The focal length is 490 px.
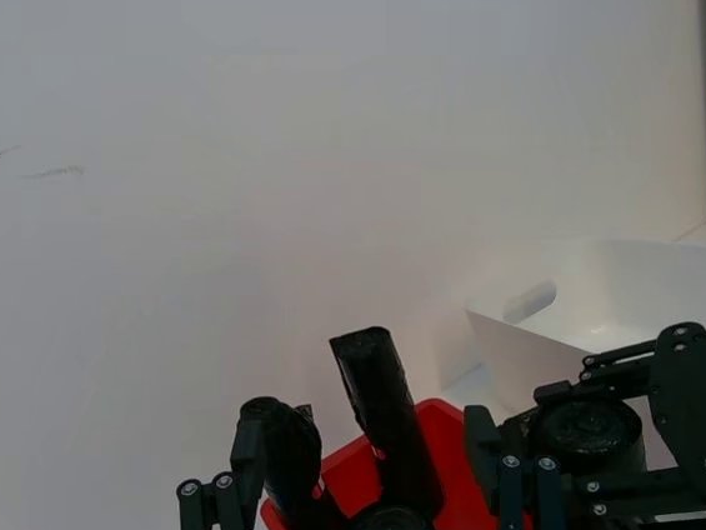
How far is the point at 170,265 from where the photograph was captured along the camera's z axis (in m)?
0.41

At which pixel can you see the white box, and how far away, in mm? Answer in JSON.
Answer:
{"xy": [511, 349], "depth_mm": 443}

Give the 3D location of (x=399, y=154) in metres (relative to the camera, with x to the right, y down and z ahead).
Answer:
(0.047, -0.113, 0.505)

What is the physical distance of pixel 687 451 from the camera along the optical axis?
0.558 feet

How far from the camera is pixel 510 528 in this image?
0.452 ft

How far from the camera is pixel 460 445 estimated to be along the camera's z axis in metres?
0.42

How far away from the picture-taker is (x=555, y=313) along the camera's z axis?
563 mm

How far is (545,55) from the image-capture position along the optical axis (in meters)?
0.58

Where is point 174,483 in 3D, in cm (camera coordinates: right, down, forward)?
(-16.0, 19.6, 43.5)

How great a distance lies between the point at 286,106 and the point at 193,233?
0.465 ft

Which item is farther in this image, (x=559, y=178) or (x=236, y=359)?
(x=559, y=178)

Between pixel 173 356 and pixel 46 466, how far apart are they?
0.13 meters

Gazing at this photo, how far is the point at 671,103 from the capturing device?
2.307 ft

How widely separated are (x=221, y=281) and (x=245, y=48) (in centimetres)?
20.4

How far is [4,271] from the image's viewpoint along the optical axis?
359 mm

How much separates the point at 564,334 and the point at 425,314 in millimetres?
167

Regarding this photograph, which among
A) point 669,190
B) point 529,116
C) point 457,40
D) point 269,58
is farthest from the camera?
point 669,190

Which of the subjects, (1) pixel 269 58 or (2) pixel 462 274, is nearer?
(1) pixel 269 58
